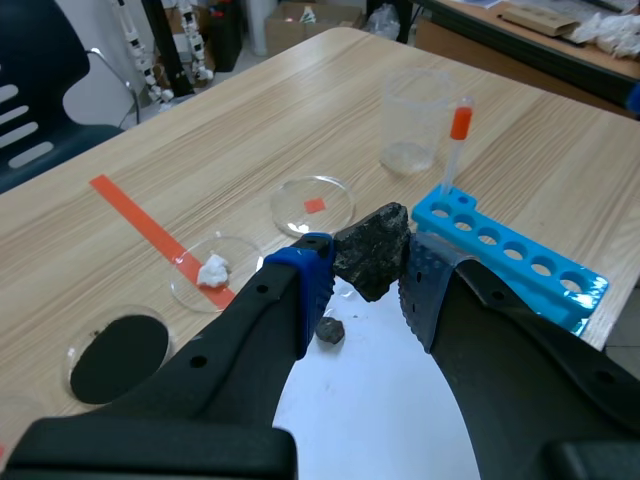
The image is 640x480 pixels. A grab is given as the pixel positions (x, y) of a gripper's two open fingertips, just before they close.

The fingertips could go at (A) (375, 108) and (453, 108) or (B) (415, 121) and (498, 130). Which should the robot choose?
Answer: A

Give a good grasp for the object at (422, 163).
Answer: [[375, 107], [453, 114]]

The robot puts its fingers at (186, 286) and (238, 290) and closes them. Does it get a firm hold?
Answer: No

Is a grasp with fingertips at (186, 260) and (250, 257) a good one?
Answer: No

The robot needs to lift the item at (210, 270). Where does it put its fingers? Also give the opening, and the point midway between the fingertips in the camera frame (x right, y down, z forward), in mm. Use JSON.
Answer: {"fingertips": [[181, 275], [247, 275]], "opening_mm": 64, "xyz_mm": [-105, 27, 378]}

